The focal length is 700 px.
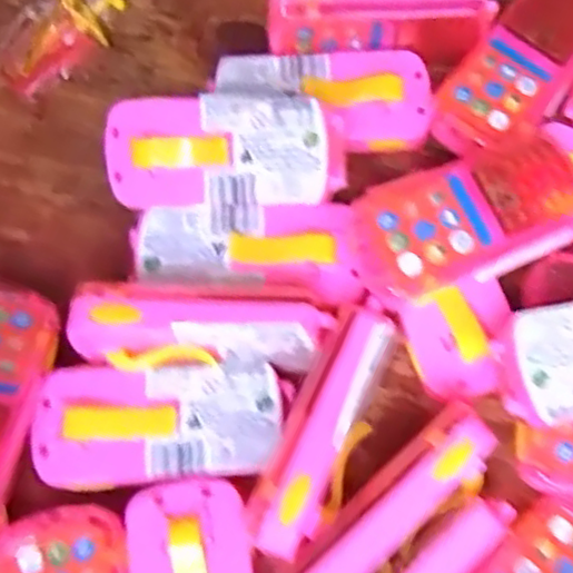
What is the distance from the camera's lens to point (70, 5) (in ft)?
1.136

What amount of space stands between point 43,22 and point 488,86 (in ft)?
0.697

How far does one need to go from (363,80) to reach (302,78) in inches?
1.11

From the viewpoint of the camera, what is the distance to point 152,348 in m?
0.285

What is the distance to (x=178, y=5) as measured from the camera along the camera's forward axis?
0.363 m

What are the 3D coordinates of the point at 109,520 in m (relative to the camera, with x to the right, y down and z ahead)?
(-0.067, 0.089, 0.272)

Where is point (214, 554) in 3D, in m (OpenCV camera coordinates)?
(-0.027, 0.101, 0.267)

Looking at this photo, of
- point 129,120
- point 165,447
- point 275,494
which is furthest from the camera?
point 129,120

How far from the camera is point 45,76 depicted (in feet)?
1.134

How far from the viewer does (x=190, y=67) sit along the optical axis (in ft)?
1.170

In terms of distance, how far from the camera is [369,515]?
248 millimetres

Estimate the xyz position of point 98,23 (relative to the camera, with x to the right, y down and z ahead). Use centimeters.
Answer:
(-8.9, -12.6, 35.0)

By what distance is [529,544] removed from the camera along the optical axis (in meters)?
0.258

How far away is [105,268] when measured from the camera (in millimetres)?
333

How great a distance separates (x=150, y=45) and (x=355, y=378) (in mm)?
204

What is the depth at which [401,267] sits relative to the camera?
0.270 m

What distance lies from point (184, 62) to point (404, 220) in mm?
152

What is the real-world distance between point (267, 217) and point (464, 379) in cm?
10.8

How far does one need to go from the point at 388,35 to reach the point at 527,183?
0.100 metres

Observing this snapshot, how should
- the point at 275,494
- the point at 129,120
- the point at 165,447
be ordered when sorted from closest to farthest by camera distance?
the point at 275,494
the point at 165,447
the point at 129,120

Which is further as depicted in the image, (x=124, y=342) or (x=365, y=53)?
(x=365, y=53)

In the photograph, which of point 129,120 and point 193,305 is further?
point 129,120

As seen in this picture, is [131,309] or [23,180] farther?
[23,180]
